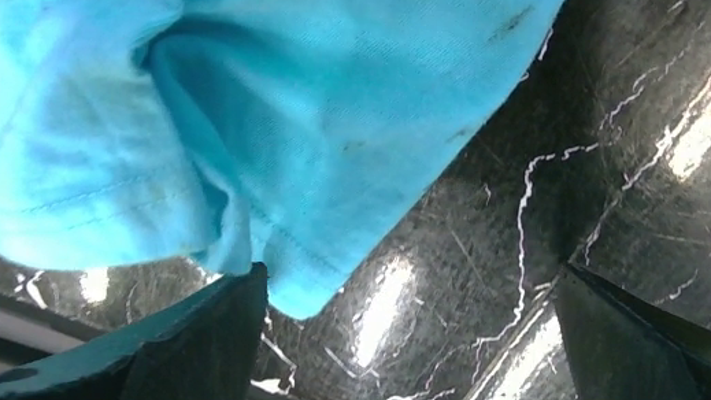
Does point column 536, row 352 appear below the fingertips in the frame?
yes
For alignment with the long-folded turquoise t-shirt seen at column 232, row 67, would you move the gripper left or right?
left
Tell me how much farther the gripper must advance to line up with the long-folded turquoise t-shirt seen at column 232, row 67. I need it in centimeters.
around 2.1 centimeters
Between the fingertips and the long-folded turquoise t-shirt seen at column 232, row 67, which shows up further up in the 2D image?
the long-folded turquoise t-shirt seen at column 232, row 67
